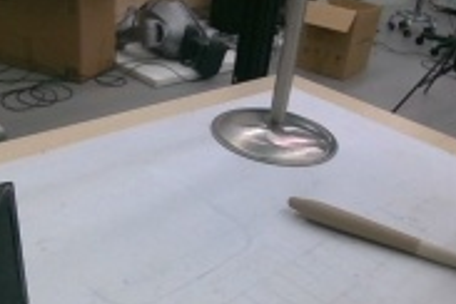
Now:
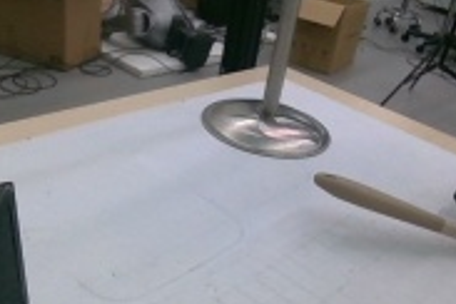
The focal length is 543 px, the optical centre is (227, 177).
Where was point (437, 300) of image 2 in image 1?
[441, 303]
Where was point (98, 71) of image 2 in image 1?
[113, 81]
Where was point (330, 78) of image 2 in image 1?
[342, 84]
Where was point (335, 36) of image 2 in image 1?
[348, 41]
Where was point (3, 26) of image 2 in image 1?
[20, 40]
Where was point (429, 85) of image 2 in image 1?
[444, 88]
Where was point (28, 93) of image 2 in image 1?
[45, 105]
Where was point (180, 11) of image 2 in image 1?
[193, 20]
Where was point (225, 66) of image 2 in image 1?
[237, 74]
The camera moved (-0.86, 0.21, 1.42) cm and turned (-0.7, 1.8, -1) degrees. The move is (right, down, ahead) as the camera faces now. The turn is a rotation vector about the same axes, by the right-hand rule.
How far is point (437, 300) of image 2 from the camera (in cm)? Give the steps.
In image 1: (441, 303)
Lens distortion: small
Without the rotation = (441, 303) rotated by (0.7, -1.8, 1) degrees = (419, 298)
Parallax in x = 419 - 437 = -18 px
Pixels from centre = 419 - 227 = 192 px
Depth = (focal length * move right - pixels from centre * move ahead) / parallax = (543 * (-0.86) - 192 * 1.42) / (-18) = (-466.98 - 272.64) / (-18) = -739.62 / (-18) = 41.1 cm
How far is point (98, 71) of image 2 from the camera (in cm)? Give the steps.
In image 1: (113, 81)
Lens distortion: small
Without the rotation = (113, 81) rotated by (0.7, -1.8, 1) degrees = (97, 71)
Parallax in x = 97 - 98 = -1 px, too small to triangulate
Depth by eye ~ 246.5 cm
